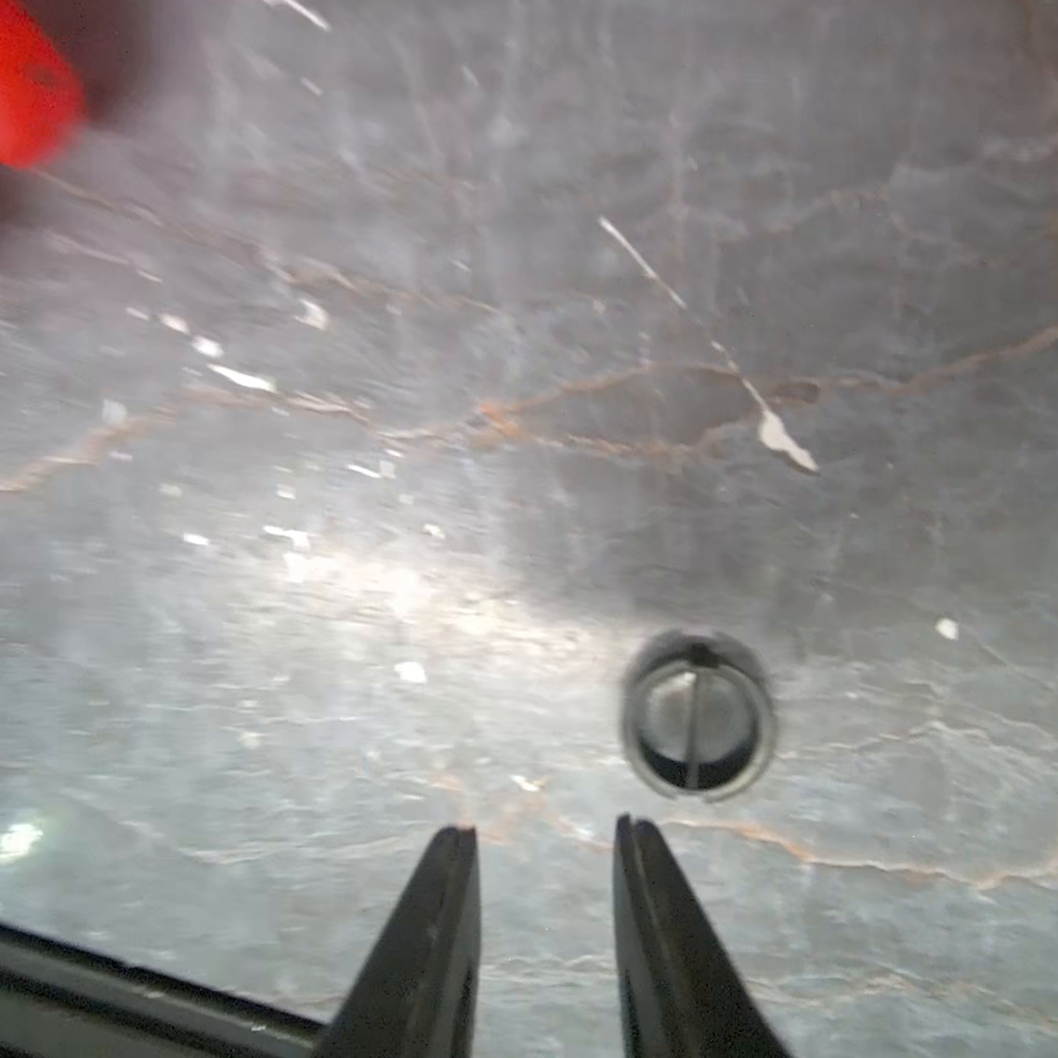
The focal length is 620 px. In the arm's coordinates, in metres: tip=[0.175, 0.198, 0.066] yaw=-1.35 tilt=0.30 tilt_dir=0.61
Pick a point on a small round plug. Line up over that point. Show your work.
Small round plug: at (696, 712)
Going straight down, the gripper lands at: (576, 672)
Error right in the image ≈ 0.030 m
Error up in the image ≈ -0.008 m
Image right, in the arm's axes = (cos(yaw), sin(yaw)) = (cos(-1.35), sin(-1.35)) = (0.219, -0.976)
Image up, in the arm's axes = (-sin(yaw), cos(yaw)) = (0.976, 0.219)
Move = error right × image right + error up × image up = 0.030 × (0.219, -0.976) + (-0.008) × (0.976, 0.219) = (-0.001, -0.031) m
New position = tip + move = (0.175, 0.198) + (-0.001, -0.031) = (0.174, 0.167) m
Distance to move = √((-0.001)² + (-0.031)²) = 0.031 m
Lined up before the move (within 0.02 m)? 0.031 ≥ 0.02, so no
